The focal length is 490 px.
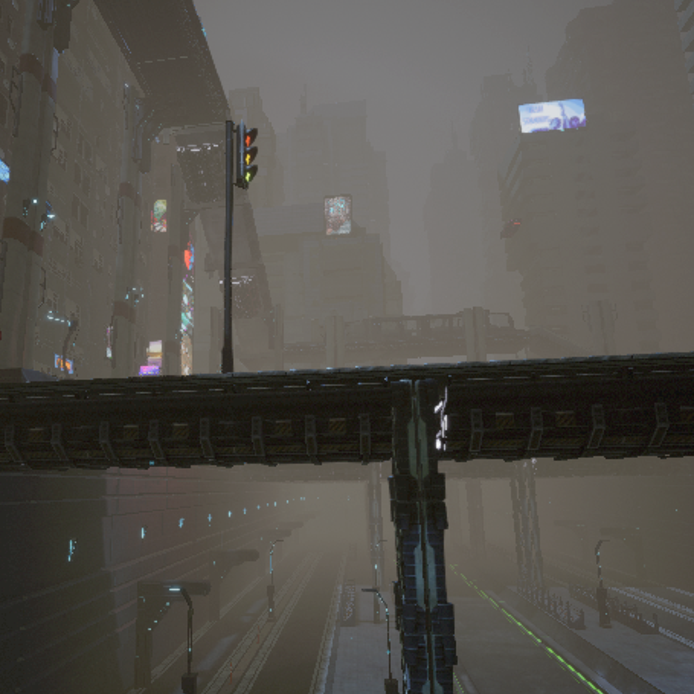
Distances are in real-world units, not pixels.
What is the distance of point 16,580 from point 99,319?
3158cm

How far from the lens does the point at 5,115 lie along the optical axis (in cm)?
3016

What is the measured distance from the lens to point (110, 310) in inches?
1739

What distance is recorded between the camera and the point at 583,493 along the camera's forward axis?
63915mm

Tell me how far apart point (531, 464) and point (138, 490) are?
117 ft

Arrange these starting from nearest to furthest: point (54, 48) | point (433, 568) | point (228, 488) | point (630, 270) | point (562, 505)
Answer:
1. point (433, 568)
2. point (54, 48)
3. point (228, 488)
4. point (562, 505)
5. point (630, 270)

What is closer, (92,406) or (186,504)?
(92,406)

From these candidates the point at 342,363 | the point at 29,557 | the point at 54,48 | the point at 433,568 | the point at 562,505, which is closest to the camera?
the point at 433,568

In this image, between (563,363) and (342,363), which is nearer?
(563,363)

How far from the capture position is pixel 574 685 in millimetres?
25489

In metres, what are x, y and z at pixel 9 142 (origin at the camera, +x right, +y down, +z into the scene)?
(-22.82, -13.64, 32.26)

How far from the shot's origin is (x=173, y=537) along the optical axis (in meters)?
27.8

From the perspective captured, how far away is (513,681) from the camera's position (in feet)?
84.8

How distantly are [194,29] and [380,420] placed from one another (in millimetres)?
32836

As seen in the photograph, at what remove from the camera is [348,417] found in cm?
1249

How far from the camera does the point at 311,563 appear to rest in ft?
194

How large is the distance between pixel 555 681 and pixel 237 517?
91.0ft

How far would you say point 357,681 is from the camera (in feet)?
74.1

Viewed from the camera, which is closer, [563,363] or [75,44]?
[563,363]

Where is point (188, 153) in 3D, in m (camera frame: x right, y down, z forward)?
(-13.18, -15.58, 40.66)

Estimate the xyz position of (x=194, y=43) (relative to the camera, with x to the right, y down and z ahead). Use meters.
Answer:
(-10.36, -19.90, 33.91)

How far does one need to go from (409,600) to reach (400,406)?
4.60m

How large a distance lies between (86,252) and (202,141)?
13.6 meters
